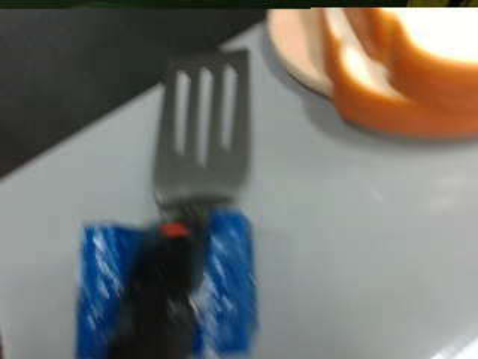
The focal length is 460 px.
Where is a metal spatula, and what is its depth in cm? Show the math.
Location: (203, 147)
Opposite edges: (160, 133), (248, 133)
Size in the image = 248 - 160 = 88 px
Actual size ≈ 4.1 cm
Distance = focal length × actual size / size in the image = 460 × 4.1 / 88 = 21.4 cm
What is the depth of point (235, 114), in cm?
20.9
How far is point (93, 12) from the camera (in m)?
0.371
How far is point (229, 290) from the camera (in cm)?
13.0
